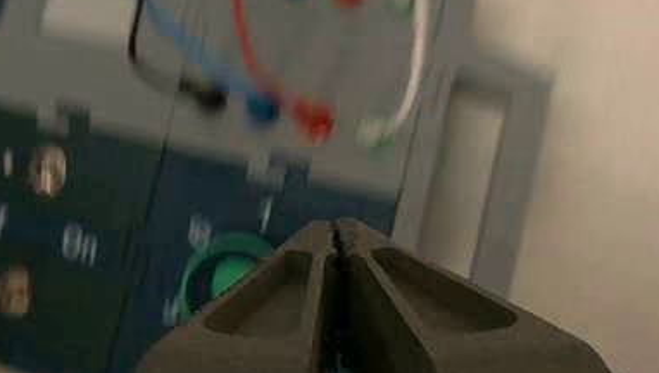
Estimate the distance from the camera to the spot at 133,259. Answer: 11.9 inches
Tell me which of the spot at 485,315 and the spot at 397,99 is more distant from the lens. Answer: the spot at 397,99
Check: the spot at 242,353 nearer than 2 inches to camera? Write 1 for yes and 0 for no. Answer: 0
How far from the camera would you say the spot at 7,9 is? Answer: 12.6 inches
